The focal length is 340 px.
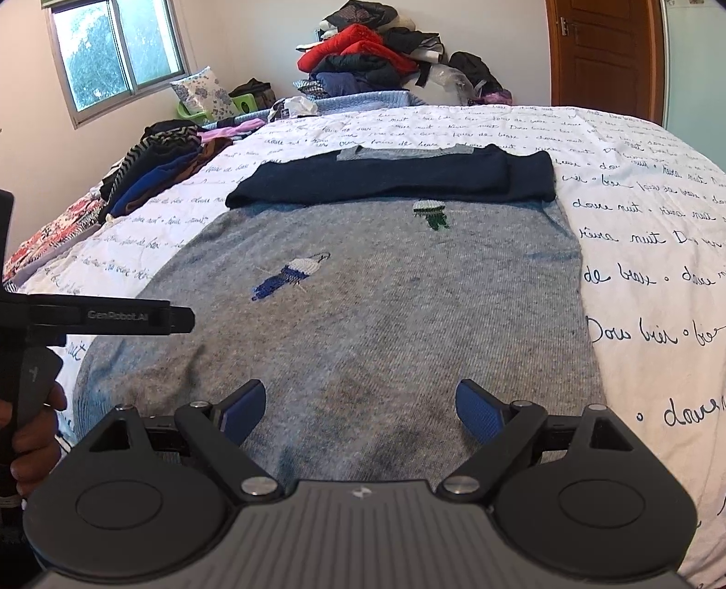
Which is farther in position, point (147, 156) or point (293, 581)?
point (147, 156)

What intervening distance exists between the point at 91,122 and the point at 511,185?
2.492m

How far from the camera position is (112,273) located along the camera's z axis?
0.385 m

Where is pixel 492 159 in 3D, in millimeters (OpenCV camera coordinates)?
(161, -168, 384)

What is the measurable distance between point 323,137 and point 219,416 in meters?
0.700

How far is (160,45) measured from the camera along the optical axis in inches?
72.46

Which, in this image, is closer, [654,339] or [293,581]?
[293,581]

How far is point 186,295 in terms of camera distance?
306 mm

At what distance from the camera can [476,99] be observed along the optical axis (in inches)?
75.91

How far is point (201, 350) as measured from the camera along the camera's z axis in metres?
0.240

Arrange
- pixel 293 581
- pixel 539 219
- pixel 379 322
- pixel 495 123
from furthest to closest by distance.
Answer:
1. pixel 495 123
2. pixel 539 219
3. pixel 379 322
4. pixel 293 581

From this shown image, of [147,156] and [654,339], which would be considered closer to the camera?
[654,339]

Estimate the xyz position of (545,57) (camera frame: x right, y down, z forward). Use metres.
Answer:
(1.328, -1.748, 1.807)

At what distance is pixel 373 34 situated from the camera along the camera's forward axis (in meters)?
1.629

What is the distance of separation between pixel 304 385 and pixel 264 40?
10.553 ft

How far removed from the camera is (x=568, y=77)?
5.879 feet

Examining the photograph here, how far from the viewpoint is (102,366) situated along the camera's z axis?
0.797ft

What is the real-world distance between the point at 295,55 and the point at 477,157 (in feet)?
9.228

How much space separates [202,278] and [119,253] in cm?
24.5

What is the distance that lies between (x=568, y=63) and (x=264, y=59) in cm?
248.2

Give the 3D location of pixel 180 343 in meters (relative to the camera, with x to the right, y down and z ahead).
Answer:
(-0.148, 0.039, 0.250)

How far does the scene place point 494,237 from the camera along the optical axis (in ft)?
0.970

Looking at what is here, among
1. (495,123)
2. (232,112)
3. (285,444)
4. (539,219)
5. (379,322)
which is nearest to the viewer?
(285,444)
